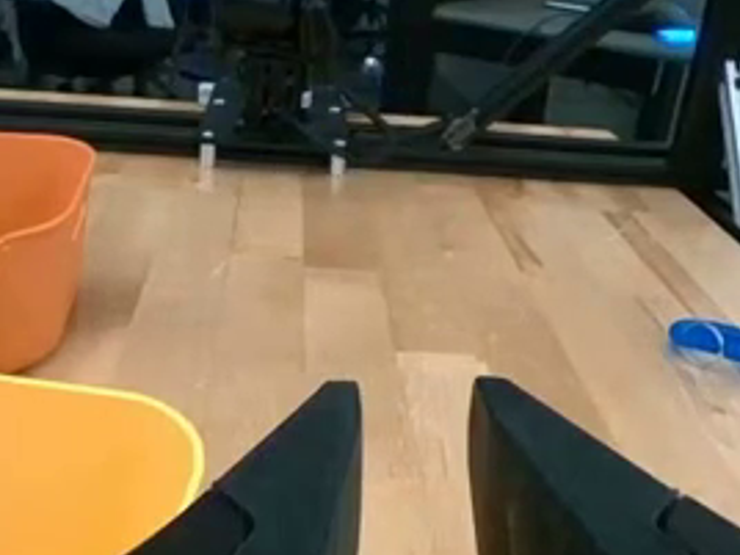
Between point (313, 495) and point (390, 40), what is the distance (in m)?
1.408

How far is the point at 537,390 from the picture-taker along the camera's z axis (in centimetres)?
45.5

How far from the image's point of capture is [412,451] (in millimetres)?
396

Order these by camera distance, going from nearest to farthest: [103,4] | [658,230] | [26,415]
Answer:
[26,415] < [658,230] < [103,4]

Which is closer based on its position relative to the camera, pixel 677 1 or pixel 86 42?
pixel 677 1

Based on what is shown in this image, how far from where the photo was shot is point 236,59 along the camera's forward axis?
710 millimetres

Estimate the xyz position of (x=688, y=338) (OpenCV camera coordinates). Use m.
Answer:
(0.178, 0.034, 0.511)

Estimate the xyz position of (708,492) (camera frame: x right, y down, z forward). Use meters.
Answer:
(0.144, 0.092, 0.391)

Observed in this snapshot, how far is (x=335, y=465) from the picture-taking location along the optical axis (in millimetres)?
80

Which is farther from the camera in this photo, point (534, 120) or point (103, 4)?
point (103, 4)

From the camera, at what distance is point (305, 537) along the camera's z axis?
0.066 meters

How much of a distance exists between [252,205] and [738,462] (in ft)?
1.238

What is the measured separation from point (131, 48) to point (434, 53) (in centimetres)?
145.3

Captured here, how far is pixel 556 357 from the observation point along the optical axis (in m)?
0.488

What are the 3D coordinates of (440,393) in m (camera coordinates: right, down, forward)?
(0.034, 0.057, 0.442)

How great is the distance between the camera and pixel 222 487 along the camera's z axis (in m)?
0.074

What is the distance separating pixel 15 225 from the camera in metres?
0.502

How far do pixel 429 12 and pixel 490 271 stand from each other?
913mm

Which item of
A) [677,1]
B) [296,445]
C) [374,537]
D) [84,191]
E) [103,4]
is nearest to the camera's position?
[296,445]

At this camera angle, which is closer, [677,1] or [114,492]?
[114,492]

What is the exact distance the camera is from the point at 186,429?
25.3 centimetres

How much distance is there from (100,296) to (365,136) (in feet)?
1.090

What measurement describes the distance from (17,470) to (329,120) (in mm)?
511
